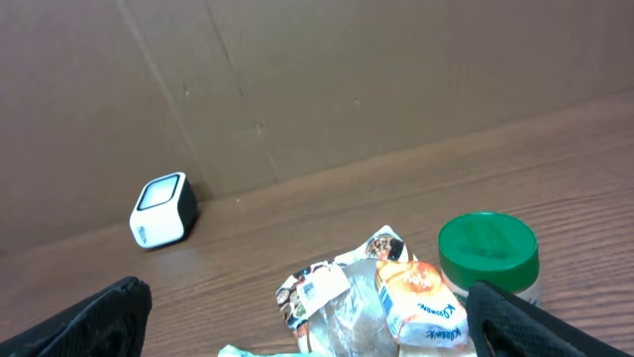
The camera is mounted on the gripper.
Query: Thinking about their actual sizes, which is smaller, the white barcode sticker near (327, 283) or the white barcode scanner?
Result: white barcode sticker
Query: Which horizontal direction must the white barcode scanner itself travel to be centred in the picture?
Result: right
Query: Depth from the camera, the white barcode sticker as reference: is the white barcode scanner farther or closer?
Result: farther
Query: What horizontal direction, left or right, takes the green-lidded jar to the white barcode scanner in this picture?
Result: left
